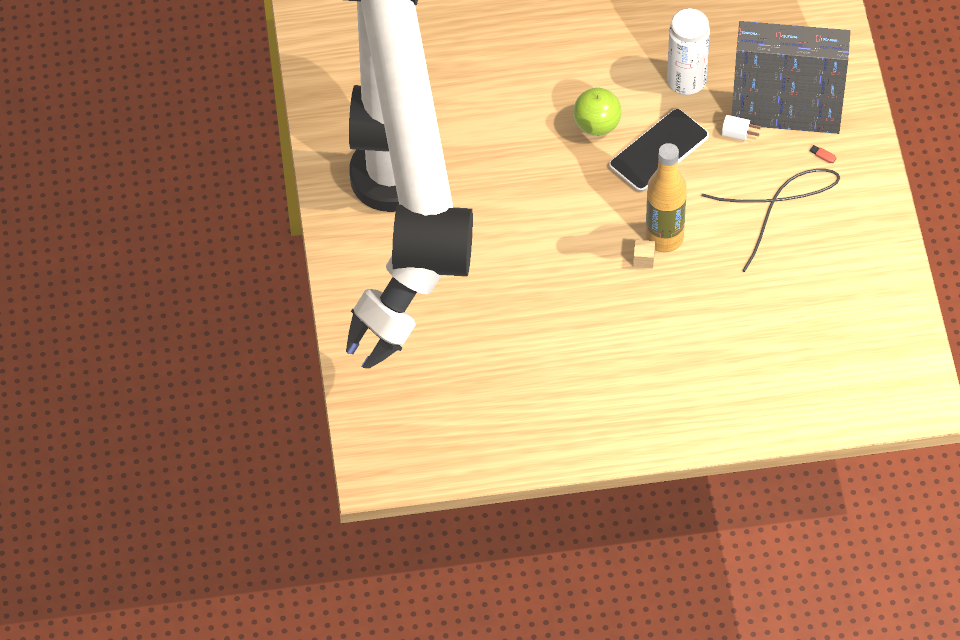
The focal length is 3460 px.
What's the box seen at (790, 76)'s width? Use feet.
0.6 feet
Using depth, how far is the plug seen at (738, 128) from the cube seen at (644, 254)? Use feet.
0.9 feet
